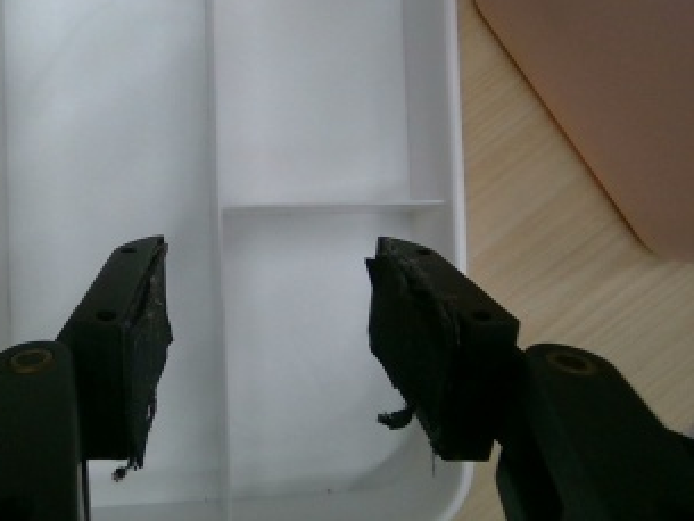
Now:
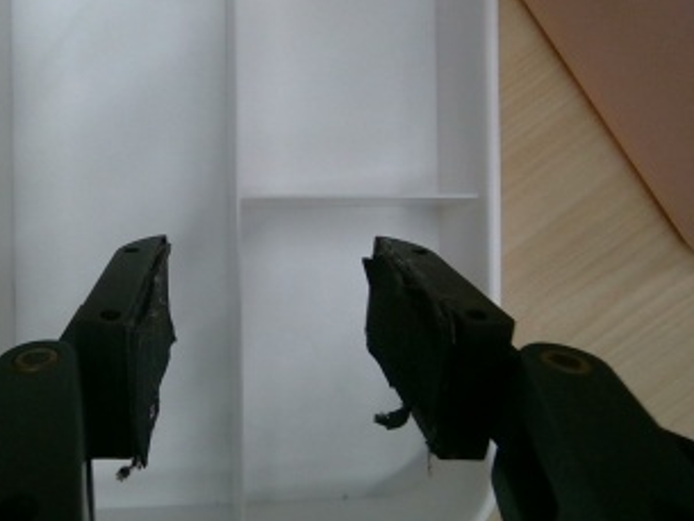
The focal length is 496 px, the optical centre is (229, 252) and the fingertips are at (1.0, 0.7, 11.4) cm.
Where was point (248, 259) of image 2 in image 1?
[232, 265]
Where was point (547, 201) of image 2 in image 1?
[513, 205]
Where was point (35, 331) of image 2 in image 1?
[30, 334]
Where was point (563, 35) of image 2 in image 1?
[520, 50]
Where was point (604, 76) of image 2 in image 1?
[559, 88]
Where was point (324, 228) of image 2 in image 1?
[304, 235]
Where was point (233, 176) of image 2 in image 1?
[215, 186]
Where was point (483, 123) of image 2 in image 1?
[447, 134]
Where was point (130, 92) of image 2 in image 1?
[117, 108]
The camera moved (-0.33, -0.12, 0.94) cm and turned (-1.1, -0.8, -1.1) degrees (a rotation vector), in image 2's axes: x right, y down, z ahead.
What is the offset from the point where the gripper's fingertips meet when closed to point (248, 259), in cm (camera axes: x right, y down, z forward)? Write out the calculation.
Same point in image 1: (232, 265)
Lens distortion: small
Corrected for the turn = (232, 265) rotated by (1.1, 0.8, 1.1) degrees = (239, 256)
Disparity in x = 239 - 248 = -9 px, too small to triangulate
Estimated depth: about 17.2 cm
Right of the camera = (x - centre x) * depth / focal length = (248 - 229) * 17.2 / 496 = 0.7 cm
Down from the camera = (y - centre y) * depth / focal length = (259 - 252) * 17.2 / 496 = 0.2 cm
Offset = (right, down, depth) - fingertips = (0.7, 0.2, 17.2) - (1.0, 0.7, 11.4) = (-0.3, -0.5, 5.8) cm
Between the fingers? no
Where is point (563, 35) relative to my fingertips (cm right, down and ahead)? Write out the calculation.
Same point in image 1: (520, 50)
Lens distortion: small
Corrected for the turn = (520, 50) rotated by (1.1, 0.8, 1.1) degrees = (536, 43)
Disparity in x = 536 - 563 = -27 px
Pixels from centre = 536 - 229 = 307 px
Depth = (focal length * move right - pixels from centre * move ahead) / disparity = (496 * (-0.33) - 307 * 0.94) / (-27) = (-163.68 - 288.58) / (-27) = -452.26 / (-27) = 16.8 cm
Right of the camera: about 11.4 cm
Down from the camera: about -7.5 cm
Offset = (right, down, depth) - fingertips = (11.4, -7.5, 16.8) - (1.0, 0.7, 11.4) = (10.4, -8.2, 5.4) cm
Between the fingers? no
